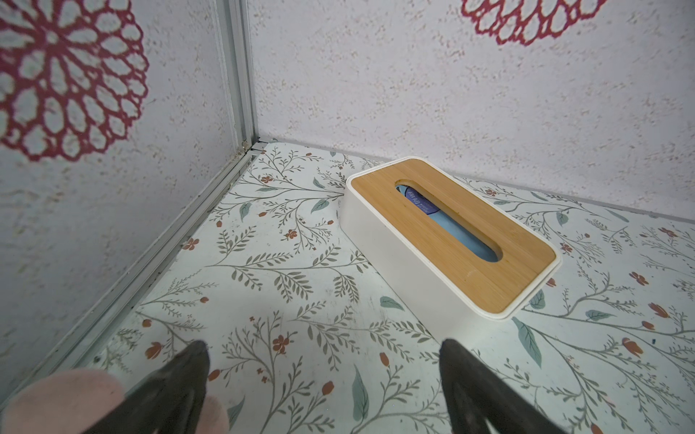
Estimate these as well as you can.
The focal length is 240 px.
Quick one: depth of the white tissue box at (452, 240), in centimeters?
19.9 cm
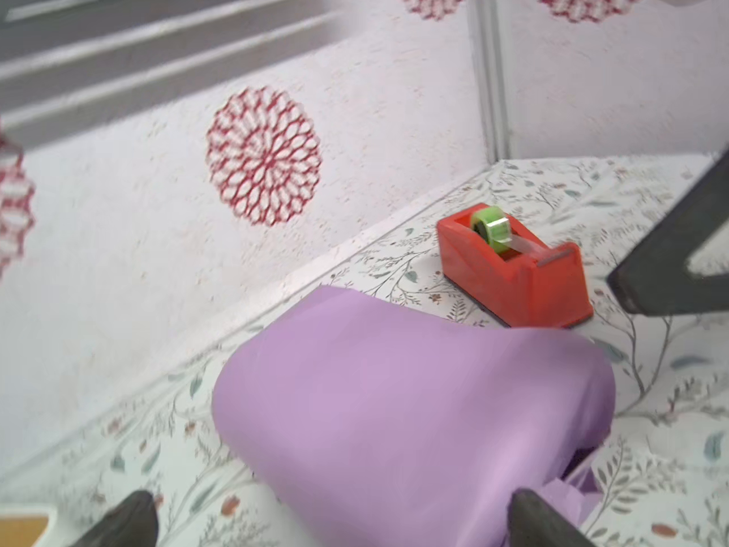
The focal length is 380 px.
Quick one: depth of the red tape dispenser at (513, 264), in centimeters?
33.0 cm
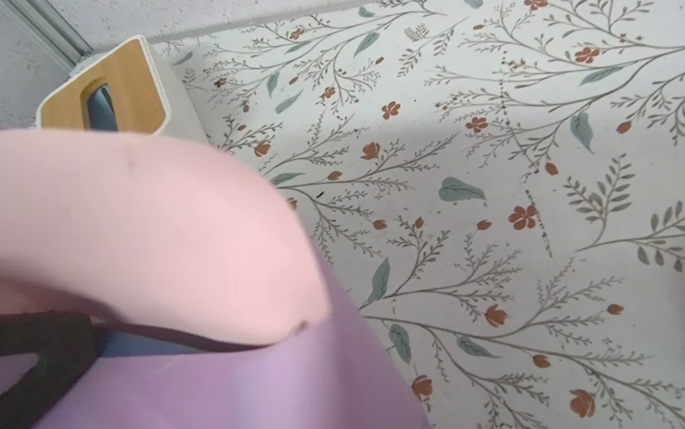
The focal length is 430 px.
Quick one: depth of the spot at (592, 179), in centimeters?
24.7 cm
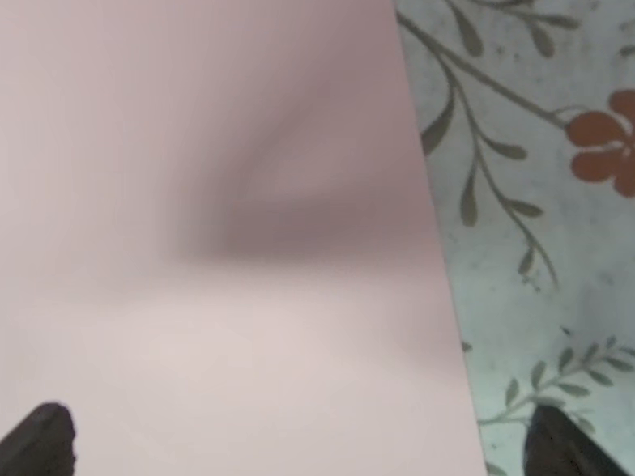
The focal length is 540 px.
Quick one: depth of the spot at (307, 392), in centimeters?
13.4 cm
